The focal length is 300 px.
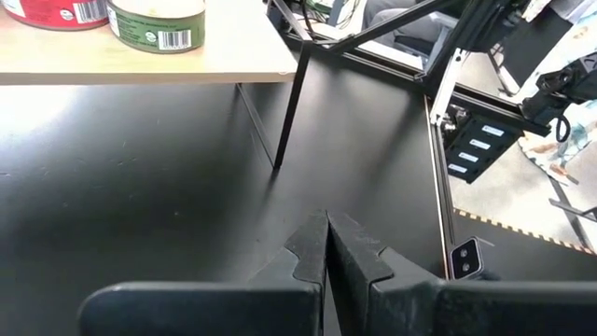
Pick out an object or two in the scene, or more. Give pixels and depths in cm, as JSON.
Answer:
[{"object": "single green-labelled tin", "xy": [157, 21], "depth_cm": 25.4}]

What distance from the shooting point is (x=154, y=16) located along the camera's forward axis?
251 millimetres

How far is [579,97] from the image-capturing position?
0.60 metres

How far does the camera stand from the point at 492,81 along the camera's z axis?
298.2 centimetres

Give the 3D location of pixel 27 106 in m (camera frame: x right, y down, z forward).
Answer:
(-0.343, -0.080, 0.377)

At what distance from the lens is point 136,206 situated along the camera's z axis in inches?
12.84

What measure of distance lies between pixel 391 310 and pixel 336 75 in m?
0.61

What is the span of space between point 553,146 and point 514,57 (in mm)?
1350

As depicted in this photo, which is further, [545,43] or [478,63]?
[478,63]

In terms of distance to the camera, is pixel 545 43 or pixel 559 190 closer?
pixel 559 190

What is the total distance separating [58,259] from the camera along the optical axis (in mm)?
274

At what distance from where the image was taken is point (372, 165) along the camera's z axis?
0.46m

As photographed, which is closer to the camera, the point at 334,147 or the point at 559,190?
the point at 334,147

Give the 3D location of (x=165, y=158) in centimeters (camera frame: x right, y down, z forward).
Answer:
(-16.9, -1.6, 37.7)

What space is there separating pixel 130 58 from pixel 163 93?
0.21 metres

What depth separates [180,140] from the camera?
403 mm

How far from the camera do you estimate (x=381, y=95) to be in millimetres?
607

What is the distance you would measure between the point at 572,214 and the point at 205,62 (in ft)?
8.04
